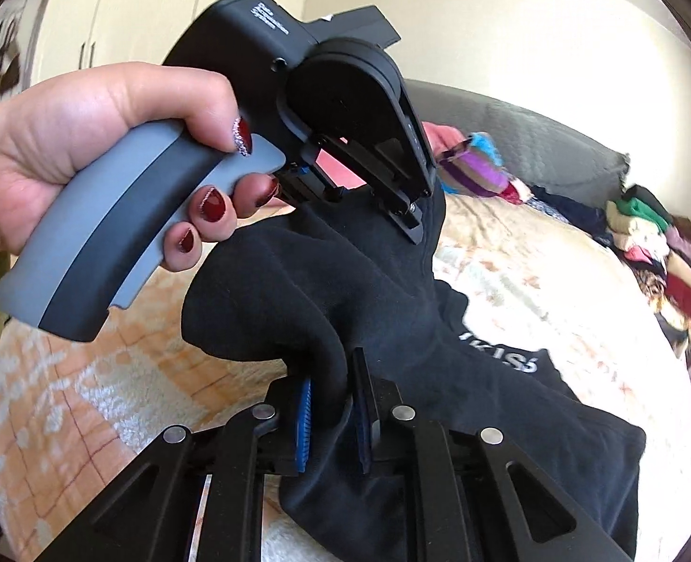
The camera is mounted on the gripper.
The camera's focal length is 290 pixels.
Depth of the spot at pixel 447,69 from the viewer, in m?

Looks like 1.638m.

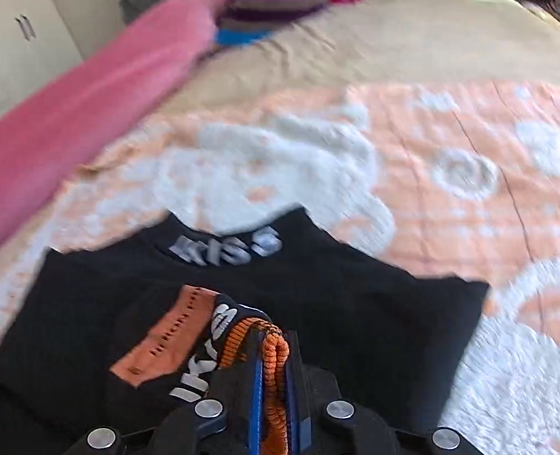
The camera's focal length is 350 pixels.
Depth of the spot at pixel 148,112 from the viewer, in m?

Looks like 0.686m.

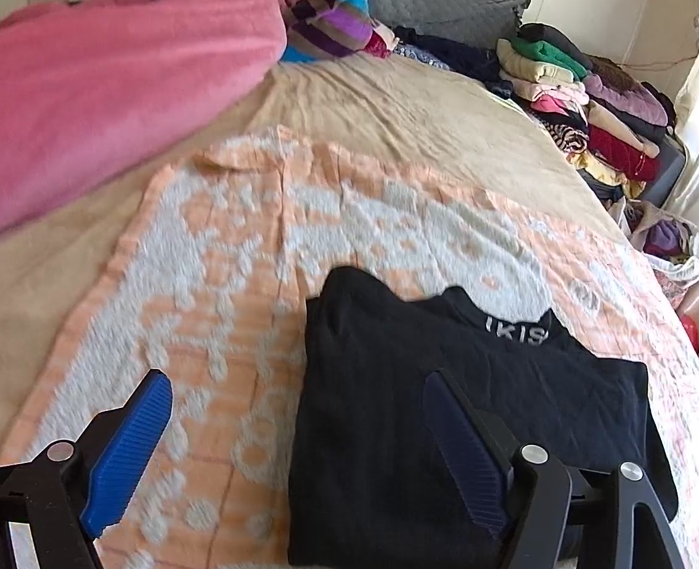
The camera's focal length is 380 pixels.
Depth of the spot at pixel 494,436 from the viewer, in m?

Looks like 0.081m.

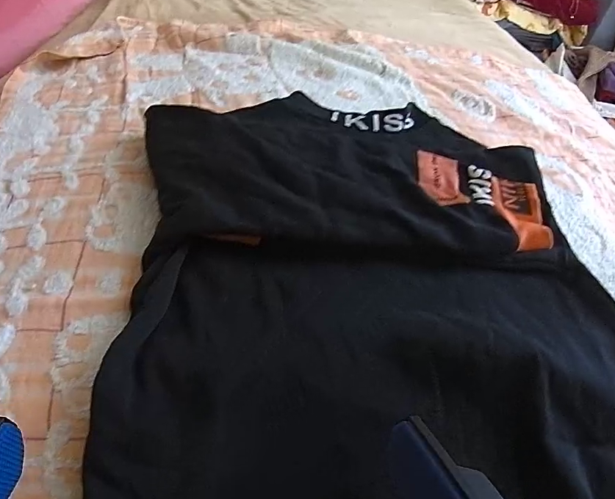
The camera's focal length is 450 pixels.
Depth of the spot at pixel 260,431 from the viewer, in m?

Looks like 0.211m.

